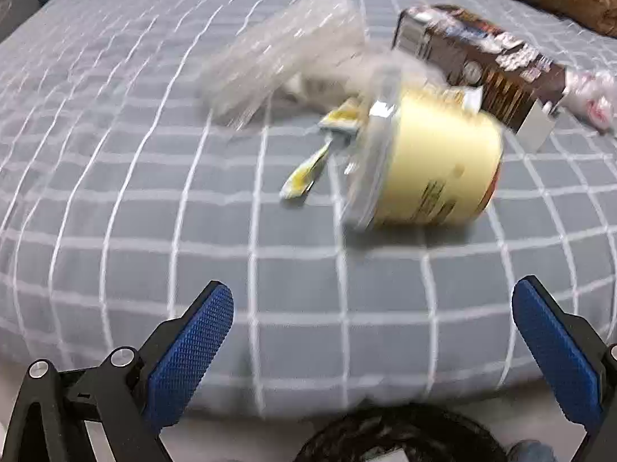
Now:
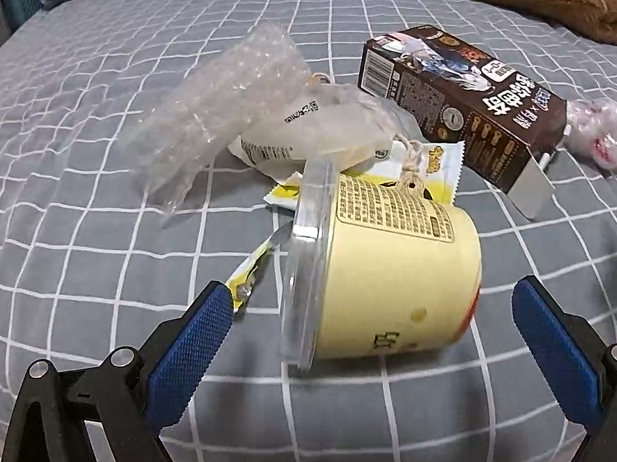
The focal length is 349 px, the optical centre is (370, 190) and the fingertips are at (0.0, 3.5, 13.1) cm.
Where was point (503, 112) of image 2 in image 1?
[511, 69]
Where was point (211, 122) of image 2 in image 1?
[279, 57]
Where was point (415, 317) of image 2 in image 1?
[456, 172]
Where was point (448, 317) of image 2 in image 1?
[479, 177]
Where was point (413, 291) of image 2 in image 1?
[455, 150]
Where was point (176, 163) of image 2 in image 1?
[245, 90]
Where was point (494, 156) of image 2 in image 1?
[505, 102]
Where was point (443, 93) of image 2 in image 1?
[463, 53]
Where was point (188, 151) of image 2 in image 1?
[257, 80]
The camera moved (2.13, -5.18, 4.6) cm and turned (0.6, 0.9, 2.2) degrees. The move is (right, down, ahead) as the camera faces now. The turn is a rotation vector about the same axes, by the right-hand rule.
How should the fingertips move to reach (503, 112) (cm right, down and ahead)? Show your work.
Match in image 1: (511, 69)
Lens distortion: too large to triangulate
Depth by eye ≈ 22.2 cm
Right of the camera ≈ 9.0 cm
Down from the camera ≈ -5.3 cm
From the fingertips = (right, down, depth) - fingertips = (9.0, -5.3, 22.2) - (0.0, 3.5, 13.1) = (9.0, -8.8, 9.1) cm
Would the fingertips close on that exact spot? no
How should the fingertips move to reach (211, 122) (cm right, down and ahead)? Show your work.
Match in image 1: (279, 57)
Lens distortion: too large to triangulate
Depth by eye ≈ 18.7 cm
Right of the camera ≈ -9.4 cm
Down from the camera ≈ -4.0 cm
From the fingertips = (right, down, depth) - fingertips = (-9.4, -4.0, 18.7) - (0.0, 3.5, 13.1) = (-9.4, -7.5, 5.6) cm
Would the fingertips close on that exact spot? no
